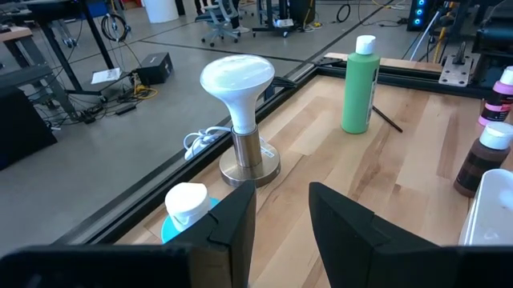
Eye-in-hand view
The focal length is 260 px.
In the photo, the teal bottle at (360, 94) is found to the right of the gripper.
Along the tool axis, the teal bottle at (360, 94) sits beyond the tool tip by 33 cm.
